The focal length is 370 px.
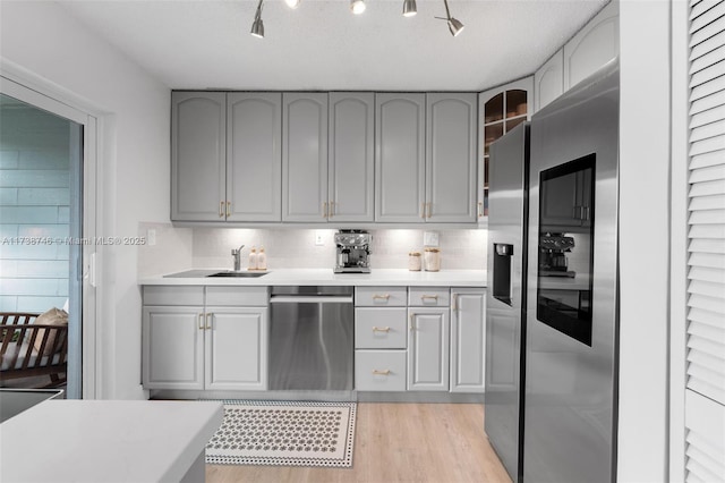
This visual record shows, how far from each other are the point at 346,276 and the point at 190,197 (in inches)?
56.3

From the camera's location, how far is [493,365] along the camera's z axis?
6.74 ft

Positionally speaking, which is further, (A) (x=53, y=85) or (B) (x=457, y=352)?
(B) (x=457, y=352)

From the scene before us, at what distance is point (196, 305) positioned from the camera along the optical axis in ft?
8.83

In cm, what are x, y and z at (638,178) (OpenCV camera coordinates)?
(53, -12, 71)

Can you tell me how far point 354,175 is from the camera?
3.02 m

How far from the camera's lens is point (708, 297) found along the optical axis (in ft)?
1.88

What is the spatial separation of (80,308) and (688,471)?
9.04 ft

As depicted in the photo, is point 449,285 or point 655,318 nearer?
point 655,318

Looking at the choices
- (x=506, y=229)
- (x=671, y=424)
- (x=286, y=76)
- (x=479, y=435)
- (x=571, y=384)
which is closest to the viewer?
(x=671, y=424)

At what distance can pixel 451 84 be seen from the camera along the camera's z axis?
9.43 ft

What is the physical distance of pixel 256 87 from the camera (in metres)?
2.98

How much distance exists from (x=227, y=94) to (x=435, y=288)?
2.28m

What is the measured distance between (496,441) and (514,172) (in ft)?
4.74

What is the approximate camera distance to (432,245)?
130 inches

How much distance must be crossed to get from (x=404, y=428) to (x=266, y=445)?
2.84 feet

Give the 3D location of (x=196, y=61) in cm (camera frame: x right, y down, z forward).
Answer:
(-115, -124, 255)

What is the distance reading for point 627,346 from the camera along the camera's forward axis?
0.75 metres

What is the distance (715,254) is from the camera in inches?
22.2

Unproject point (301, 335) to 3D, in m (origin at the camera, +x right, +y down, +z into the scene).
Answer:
(-0.44, 0.68, 2.68)

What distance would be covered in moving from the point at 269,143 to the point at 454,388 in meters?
2.38

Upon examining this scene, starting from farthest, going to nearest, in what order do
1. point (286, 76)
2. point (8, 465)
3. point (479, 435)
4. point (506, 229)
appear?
point (286, 76)
point (479, 435)
point (506, 229)
point (8, 465)
